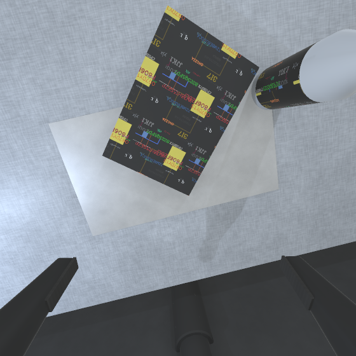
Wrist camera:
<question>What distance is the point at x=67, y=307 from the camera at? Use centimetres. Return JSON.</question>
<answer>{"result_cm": 41.0}</answer>
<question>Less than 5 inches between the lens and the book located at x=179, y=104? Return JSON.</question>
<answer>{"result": false}</answer>
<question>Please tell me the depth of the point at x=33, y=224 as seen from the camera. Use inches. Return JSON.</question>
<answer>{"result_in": 14.0}</answer>
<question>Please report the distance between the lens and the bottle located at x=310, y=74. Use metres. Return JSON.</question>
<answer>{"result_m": 0.206}</answer>
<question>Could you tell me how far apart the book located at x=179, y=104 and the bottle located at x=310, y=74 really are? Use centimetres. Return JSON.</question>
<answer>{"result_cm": 16.7}</answer>
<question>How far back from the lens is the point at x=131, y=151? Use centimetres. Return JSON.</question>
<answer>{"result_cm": 31.3}</answer>
